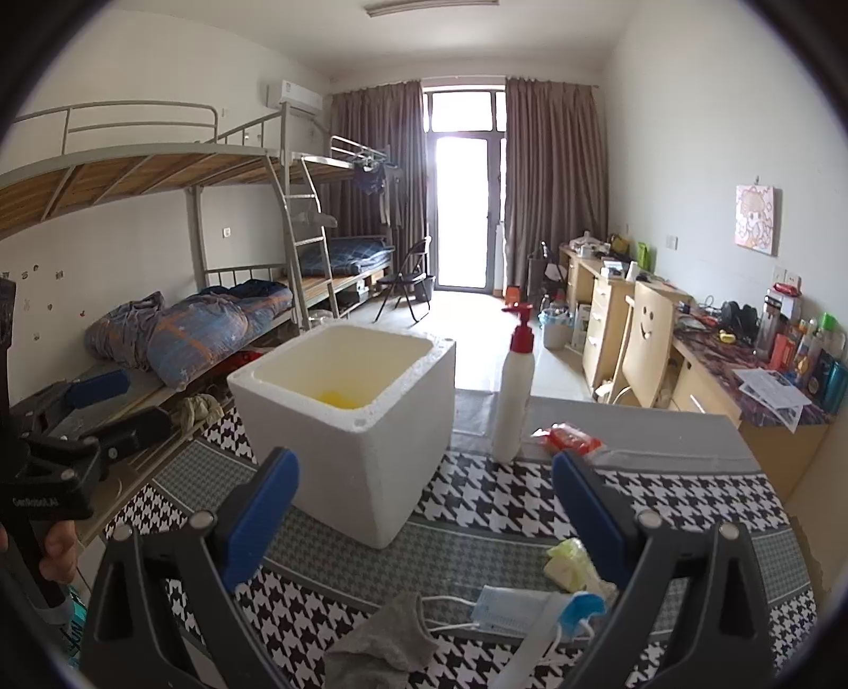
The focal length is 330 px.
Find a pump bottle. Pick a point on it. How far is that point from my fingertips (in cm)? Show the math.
Where the fingertips would meet: pixel (427, 451), depth: about 12.9 cm
Pump bottle: pixel (513, 392), depth: about 36.0 cm
Ahead = object depth - fingertip depth = 36.0 - 12.9 = 23.1 cm
Right of the fingertips: about 10.0 cm
Down from the fingertips: about -0.1 cm
Straight-line distance = sqrt(ahead^2 + right^2 + down^2) = sqrt(23.1^2 + 10.0^2 + (-0.1)^2) = 25.2 cm
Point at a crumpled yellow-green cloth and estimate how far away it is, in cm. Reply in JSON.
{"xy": [569, 565], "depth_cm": 23.9}
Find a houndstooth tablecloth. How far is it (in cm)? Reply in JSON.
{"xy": [476, 498], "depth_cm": 35.2}
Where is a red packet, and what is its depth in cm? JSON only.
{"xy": [569, 440], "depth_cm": 40.1}
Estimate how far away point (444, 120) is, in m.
3.16
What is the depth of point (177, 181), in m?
1.51
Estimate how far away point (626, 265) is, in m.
1.66
